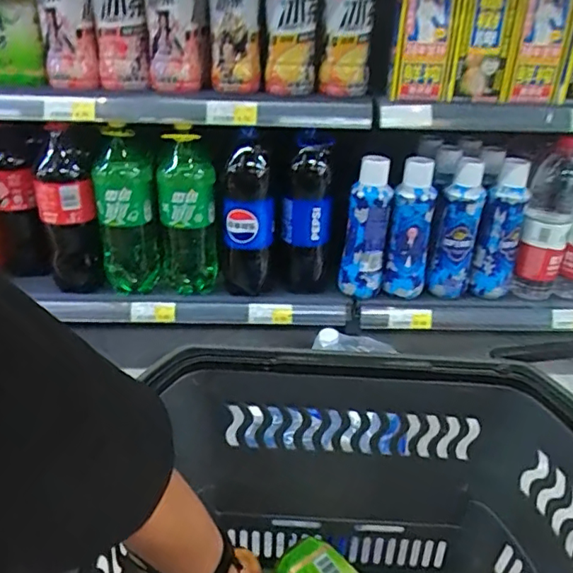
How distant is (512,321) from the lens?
44.15 inches

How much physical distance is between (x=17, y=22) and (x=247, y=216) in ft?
1.602

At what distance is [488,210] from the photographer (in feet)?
3.559

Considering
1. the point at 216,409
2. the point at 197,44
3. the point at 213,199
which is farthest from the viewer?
the point at 213,199

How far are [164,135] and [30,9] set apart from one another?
282mm

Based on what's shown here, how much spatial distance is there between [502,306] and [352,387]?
2.151ft

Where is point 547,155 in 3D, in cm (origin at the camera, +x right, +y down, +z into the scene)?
(52.7, -26.3, 110.4)

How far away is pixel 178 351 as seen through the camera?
602 mm

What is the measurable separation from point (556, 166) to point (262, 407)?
0.803m

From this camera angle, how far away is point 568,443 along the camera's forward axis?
557mm

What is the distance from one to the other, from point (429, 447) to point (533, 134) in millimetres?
684

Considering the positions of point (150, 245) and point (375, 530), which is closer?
point (375, 530)

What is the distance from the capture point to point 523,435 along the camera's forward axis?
59.8 centimetres

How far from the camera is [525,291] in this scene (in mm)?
1163

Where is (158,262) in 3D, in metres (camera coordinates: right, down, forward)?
(-0.258, -0.049, 1.105)

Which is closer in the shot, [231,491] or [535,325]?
[231,491]

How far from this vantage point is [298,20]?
0.887 metres

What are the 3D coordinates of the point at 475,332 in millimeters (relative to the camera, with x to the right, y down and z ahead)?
(386, 95, 1117)

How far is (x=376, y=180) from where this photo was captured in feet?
3.430

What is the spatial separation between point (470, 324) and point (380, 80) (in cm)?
51.2

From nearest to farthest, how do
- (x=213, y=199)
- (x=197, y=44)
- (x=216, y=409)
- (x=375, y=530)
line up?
(x=216, y=409), (x=375, y=530), (x=197, y=44), (x=213, y=199)

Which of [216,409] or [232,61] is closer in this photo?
[216,409]

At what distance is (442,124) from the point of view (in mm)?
994
